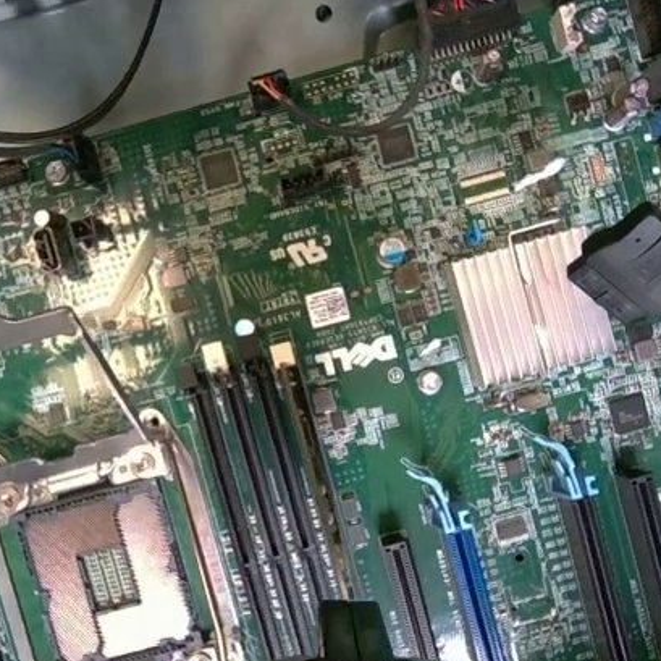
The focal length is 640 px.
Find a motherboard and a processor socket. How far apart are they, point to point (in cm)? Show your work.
Motherboard: at (272, 199), depth ≈ 21.2 cm
Processor socket: at (110, 577), depth ≈ 21.7 cm
Difference across the image ≈ 14.0 cm
Depth difference = 21.7 − 21.2 = 0.5 cm
Distance = √(difference across the image² + depth difference²) = √(14.0² + 0.5²) = 14.0 cm
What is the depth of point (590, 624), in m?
0.215
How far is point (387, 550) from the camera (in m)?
0.208
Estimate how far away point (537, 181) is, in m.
0.210
